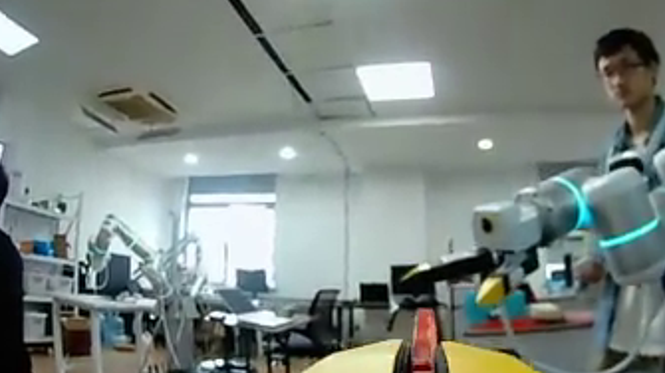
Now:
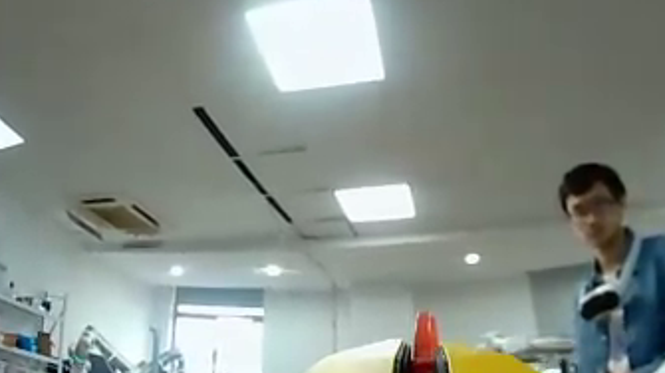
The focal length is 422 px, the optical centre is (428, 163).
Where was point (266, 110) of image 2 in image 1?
out of view
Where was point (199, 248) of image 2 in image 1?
[214, 135]
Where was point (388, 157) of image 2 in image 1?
[412, 34]
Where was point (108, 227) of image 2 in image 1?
[123, 119]
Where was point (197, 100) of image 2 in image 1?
out of view
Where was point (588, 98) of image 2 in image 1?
out of view
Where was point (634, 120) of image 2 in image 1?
[655, 17]
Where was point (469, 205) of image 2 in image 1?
[487, 88]
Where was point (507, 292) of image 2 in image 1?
[516, 182]
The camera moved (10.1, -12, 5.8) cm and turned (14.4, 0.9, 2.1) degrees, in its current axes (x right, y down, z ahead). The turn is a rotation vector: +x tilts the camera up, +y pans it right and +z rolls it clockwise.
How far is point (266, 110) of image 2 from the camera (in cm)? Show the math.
Match in image 1: out of view, so can't triangulate
Estimated depth: about 235.5 cm
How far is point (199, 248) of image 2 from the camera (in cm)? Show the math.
Match in image 1: (214, 135)
Lens distortion: too large to triangulate
Estimated depth: about 398.9 cm
